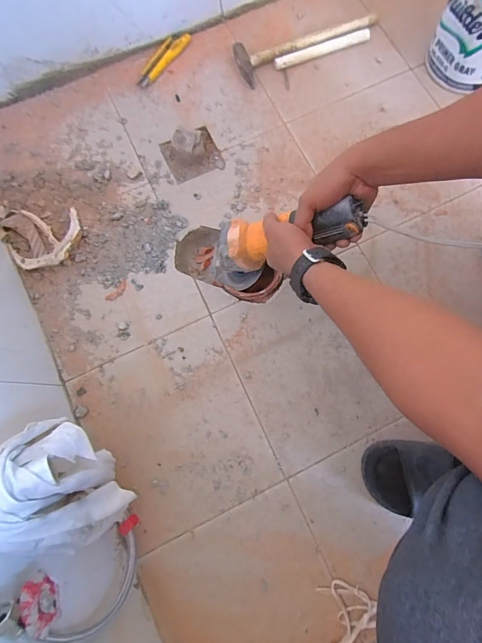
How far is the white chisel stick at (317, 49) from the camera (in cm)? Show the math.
Endpoints: (274, 65), (370, 33)
Real size ≈ 21.6 cm
Size in pixels = √((370 - 274)² + (65 - 33)²) = 101 px
Focal length ≈ 350 px
Depth = focal length · real size / size in pixels = 350 · 21.6 / 101 = 74.9 cm
